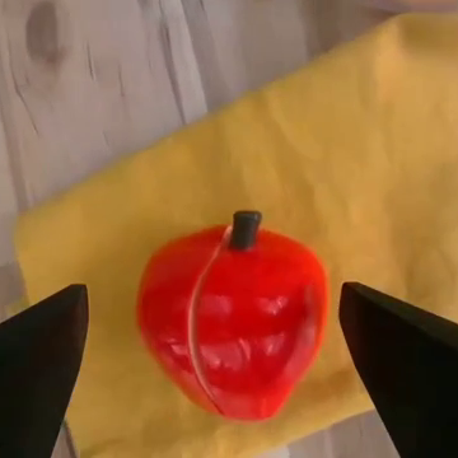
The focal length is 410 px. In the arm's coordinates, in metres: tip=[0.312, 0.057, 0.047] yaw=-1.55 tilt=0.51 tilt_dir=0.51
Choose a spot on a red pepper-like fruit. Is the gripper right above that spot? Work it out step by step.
Red pepper-like fruit: at (229, 322)
Spot straight below the gripper: (222, 298)
Error right in the picture ~ 0.002 m
Error up in the picture ~ -0.007 m
Picture right, in the arm's axes = (cos(yaw), sin(yaw)) = (cos(-1.55), sin(-1.55)) = (0.021, -1.000)
Picture up, in the arm's axes = (-sin(yaw), cos(yaw)) = (1.000, 0.021)
Move = error right * picture right + error up * picture up = 0.002 * (0.021, -1.000) + (-0.007) * (1.000, 0.021) = (-0.007, -0.002) m
New position = tip + move = (0.312, 0.057) + (-0.007, -0.002) = (0.305, 0.055) m
Distance to move = sqrt((-0.007)**2 + (-0.002)**2) = 0.007 m
Lined up (within 0.02 m)? 0.007 < 0.02, so yes
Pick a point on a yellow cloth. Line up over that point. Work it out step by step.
Yellow cloth: at (401, 166)
Spot straight below the gripper: (222, 298)
Error right in the picture ~ 0.057 m
Error up in the picture ~ 0.044 m
Picture right, in the arm's axes = (cos(yaw), sin(yaw)) = (cos(-1.55), sin(-1.55)) = (0.021, -1.000)
Picture up, in the arm's axes = (-sin(yaw), cos(yaw)) = (1.000, 0.021)
Move = error right * picture right + error up * picture up = 0.057 * (0.021, -1.000) + 0.044 * (1.000, 0.021) = (0.045, -0.056) m
New position = tip + move = (0.312, 0.057) + (0.045, -0.056) = (0.357, 0.001) m
Distance to move = sqrt(0.045**2 + (-0.056)**2) = 0.072 m
Already lined up (within 0.02 m)? 0.072 >= 0.02, so no
